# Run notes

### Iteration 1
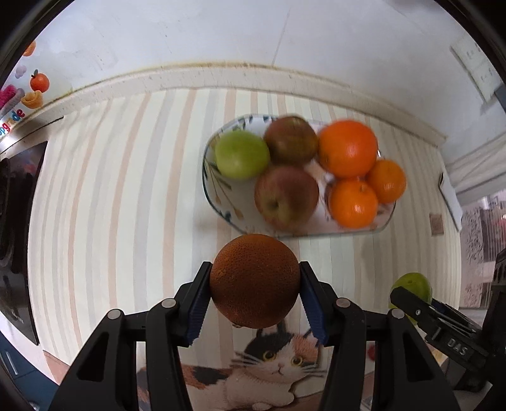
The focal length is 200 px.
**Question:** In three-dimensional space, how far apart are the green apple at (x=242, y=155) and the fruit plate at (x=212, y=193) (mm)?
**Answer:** approx. 51 mm

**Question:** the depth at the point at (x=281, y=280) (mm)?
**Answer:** approx. 91 mm

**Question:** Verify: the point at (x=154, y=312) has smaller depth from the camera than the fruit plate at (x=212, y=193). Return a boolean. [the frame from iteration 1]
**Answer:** true

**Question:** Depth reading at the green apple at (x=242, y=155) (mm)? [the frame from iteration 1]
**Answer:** approx. 179 mm


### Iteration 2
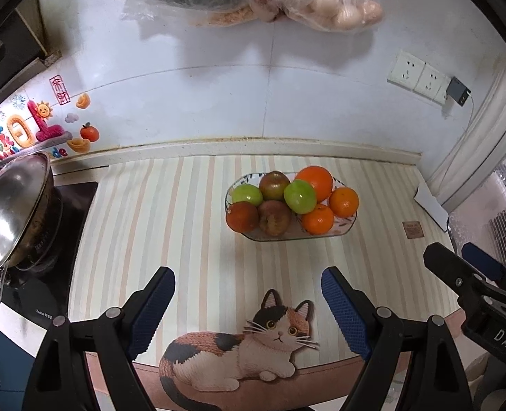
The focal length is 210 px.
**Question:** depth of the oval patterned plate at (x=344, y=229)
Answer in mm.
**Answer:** approx. 395 mm

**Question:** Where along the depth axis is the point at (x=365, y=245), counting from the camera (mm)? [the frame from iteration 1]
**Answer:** approx. 241 mm


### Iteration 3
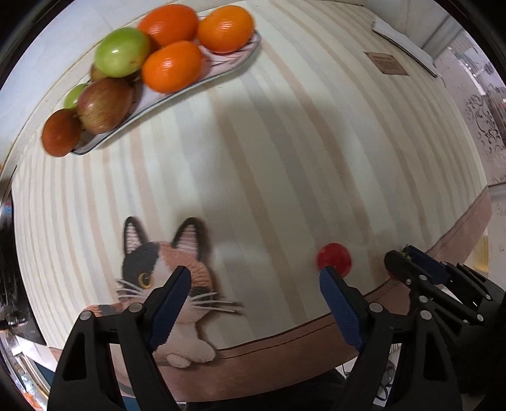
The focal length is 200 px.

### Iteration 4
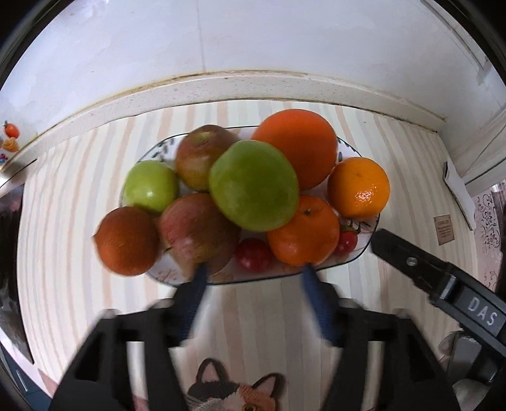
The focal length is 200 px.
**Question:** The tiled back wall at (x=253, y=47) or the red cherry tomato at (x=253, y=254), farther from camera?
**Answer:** the tiled back wall


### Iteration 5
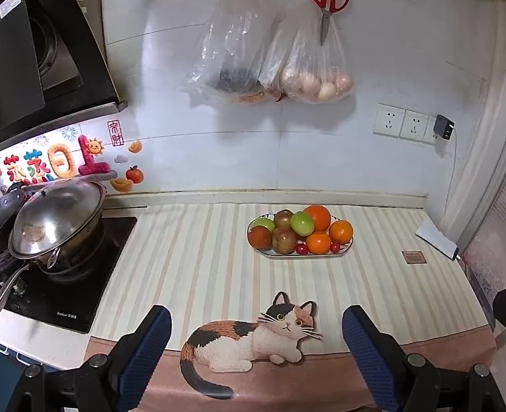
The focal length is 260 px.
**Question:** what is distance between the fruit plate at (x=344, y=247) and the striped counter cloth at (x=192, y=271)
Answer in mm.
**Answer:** approx. 382 mm

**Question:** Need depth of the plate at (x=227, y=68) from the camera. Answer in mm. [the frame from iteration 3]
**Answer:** approx. 156 mm

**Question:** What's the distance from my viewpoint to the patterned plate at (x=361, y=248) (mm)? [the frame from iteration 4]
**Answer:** approx. 168 mm

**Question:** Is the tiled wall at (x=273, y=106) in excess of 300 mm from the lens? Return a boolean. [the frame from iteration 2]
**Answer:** true

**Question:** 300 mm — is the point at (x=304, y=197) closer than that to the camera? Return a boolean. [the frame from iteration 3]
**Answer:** true

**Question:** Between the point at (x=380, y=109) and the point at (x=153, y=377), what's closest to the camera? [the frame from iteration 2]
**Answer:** the point at (x=153, y=377)

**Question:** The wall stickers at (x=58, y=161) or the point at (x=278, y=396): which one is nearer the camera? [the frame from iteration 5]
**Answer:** the point at (x=278, y=396)

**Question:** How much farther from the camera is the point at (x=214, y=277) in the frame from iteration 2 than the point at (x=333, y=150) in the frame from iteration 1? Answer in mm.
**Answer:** 158 mm

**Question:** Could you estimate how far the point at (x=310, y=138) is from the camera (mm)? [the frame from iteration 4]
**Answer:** approx. 140 mm

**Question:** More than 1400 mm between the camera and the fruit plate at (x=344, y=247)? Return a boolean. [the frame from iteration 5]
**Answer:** false

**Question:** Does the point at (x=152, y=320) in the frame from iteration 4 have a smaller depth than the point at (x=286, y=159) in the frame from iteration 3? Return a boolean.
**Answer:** true

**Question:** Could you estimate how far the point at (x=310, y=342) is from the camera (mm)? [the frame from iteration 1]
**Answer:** approx. 200 mm

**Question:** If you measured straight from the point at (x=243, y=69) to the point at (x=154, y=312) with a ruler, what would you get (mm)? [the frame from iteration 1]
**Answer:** approx. 309 mm

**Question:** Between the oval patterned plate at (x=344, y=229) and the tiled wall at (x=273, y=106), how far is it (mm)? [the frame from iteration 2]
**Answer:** approx. 295 mm

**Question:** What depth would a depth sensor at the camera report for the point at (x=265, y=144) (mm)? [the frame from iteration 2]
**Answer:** approx. 497 mm

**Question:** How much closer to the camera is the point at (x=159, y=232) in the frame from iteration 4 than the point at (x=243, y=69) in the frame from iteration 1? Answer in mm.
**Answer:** 100 mm

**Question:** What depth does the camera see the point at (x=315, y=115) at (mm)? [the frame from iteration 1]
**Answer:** approx. 281 mm

